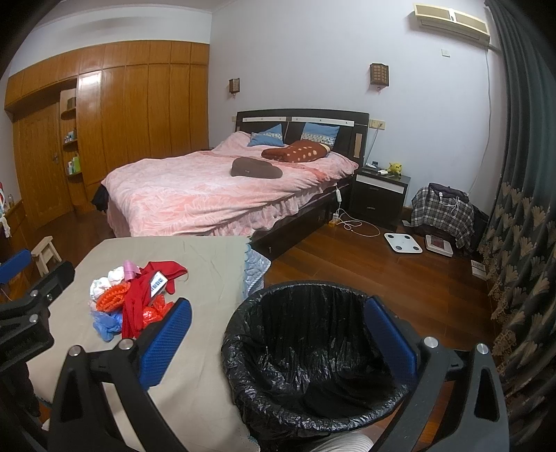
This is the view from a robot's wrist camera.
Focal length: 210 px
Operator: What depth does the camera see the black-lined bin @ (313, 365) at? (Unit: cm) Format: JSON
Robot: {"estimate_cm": 43.2}
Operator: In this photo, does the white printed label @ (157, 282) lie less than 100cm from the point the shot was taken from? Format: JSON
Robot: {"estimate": true}
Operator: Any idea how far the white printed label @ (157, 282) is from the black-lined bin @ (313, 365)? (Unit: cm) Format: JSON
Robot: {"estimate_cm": 39.8}
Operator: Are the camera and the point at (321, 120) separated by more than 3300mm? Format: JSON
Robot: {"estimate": false}
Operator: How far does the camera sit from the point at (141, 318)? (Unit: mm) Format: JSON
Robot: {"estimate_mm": 310}
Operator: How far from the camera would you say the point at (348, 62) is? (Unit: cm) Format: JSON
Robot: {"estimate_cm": 165.0}
